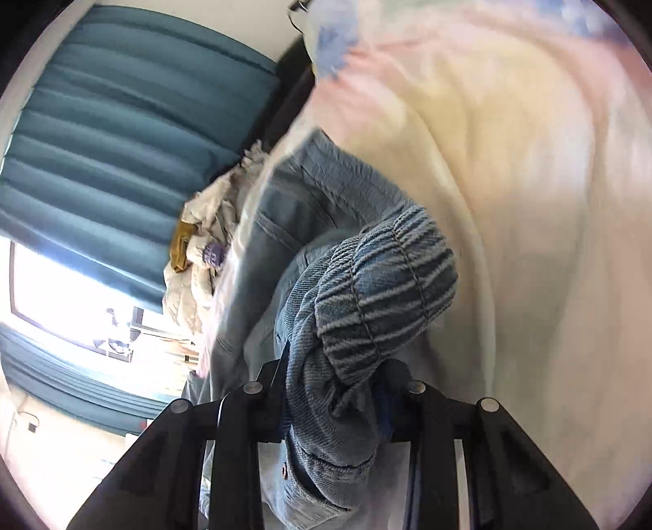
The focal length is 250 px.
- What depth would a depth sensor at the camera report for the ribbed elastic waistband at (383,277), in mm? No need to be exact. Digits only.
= 85
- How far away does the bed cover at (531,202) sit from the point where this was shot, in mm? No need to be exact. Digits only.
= 131
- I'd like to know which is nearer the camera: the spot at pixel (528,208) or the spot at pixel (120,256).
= spot at pixel (528,208)
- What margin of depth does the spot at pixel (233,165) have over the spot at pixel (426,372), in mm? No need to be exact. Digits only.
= 1147
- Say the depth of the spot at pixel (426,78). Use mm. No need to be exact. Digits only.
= 234
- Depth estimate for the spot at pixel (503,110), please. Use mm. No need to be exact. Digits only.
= 153
